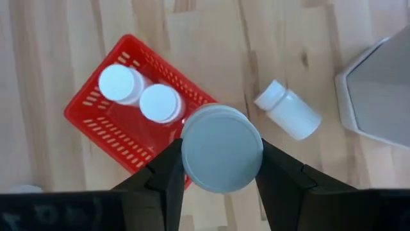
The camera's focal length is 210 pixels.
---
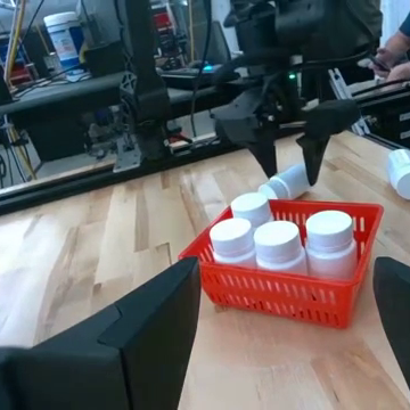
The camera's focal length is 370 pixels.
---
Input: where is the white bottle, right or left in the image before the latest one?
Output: right
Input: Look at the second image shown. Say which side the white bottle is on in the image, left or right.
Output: right
